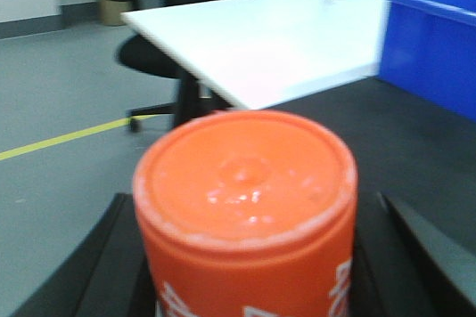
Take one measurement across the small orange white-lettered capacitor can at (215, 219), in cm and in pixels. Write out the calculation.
True span ≈ 4.5 cm
Edge pixels: (136, 219), (356, 219)
Apparent span = 356 − 136 = 220 px
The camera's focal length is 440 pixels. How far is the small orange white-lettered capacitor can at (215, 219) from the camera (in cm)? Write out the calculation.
Depth = focal length × true span ÷ apparent span = 440 × 4.5 ÷ 220 = 9.0 cm
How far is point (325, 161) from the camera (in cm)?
9.1
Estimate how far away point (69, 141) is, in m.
2.226
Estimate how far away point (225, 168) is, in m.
0.092
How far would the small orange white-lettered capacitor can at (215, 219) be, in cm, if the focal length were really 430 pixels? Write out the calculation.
Depth = focal length × true span ÷ apparent span = 430 × 4.5 ÷ 220 = 8.8 cm
